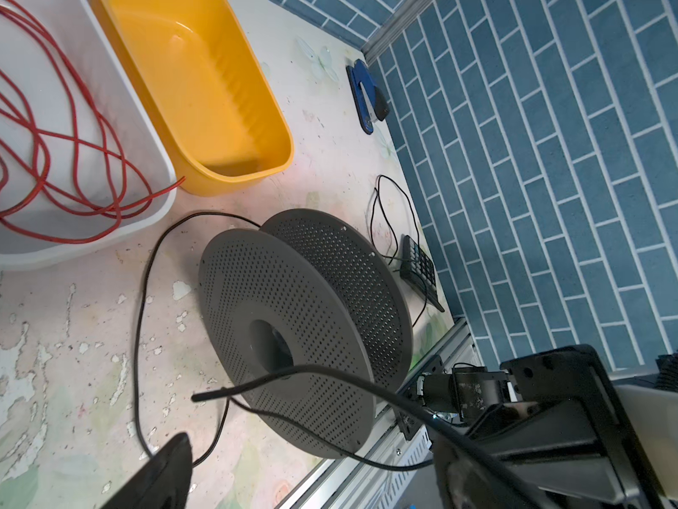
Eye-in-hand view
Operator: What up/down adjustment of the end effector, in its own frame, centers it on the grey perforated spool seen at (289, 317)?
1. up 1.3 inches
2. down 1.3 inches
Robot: 2
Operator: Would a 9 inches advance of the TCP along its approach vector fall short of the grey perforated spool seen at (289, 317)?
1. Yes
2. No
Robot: 2
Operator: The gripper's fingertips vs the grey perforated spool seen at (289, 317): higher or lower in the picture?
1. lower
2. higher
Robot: 1
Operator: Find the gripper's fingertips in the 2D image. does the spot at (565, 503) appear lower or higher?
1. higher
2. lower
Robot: 2
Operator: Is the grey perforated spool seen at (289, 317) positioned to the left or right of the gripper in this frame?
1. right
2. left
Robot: 2
